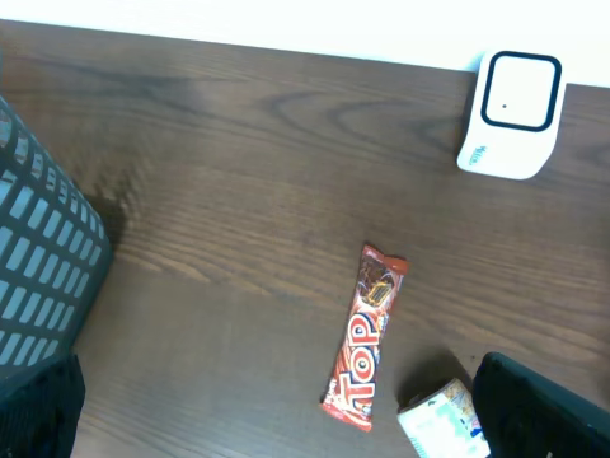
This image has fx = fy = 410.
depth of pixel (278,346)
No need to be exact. 0.44 m
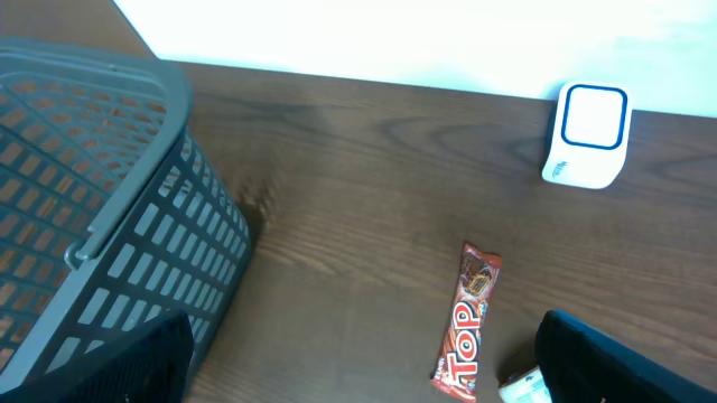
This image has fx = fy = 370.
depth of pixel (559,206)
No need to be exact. 0.50 m
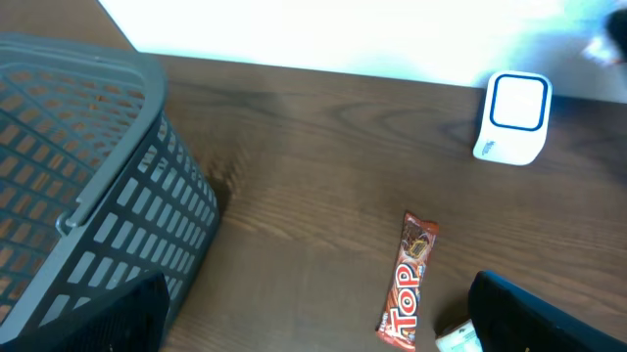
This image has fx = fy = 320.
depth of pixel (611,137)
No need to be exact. 0.51 m
